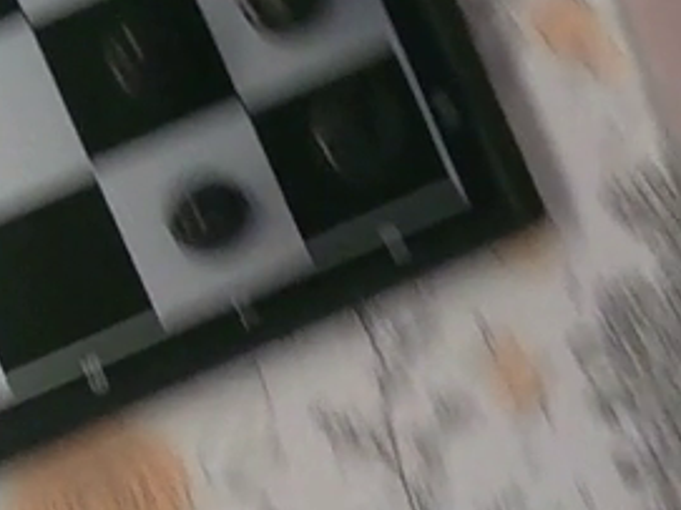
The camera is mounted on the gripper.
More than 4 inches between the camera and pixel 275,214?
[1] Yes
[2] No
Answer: [1]
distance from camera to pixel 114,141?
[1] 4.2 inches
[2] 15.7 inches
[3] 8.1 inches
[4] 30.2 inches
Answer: [3]
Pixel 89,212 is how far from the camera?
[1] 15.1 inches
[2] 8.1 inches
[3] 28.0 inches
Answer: [2]
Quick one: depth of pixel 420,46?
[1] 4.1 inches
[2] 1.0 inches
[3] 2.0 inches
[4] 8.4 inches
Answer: [4]
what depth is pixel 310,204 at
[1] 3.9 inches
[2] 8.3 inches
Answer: [2]
